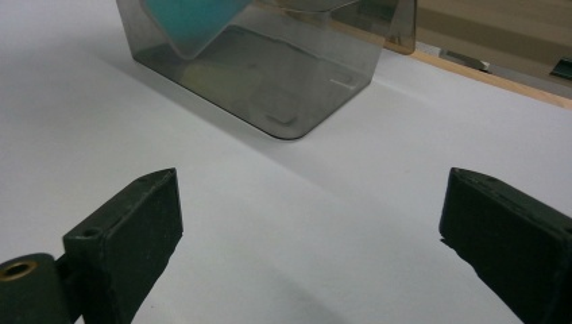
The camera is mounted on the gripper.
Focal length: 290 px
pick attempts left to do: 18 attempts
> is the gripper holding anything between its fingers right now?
no, there's nothing between the gripper's fingers.
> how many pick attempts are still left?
18 attempts
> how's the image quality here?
a bit soft and grainy
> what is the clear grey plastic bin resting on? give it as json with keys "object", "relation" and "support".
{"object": "clear grey plastic bin", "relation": "on", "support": "white table"}
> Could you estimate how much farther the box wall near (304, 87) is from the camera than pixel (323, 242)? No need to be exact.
roughly 0.04 metres
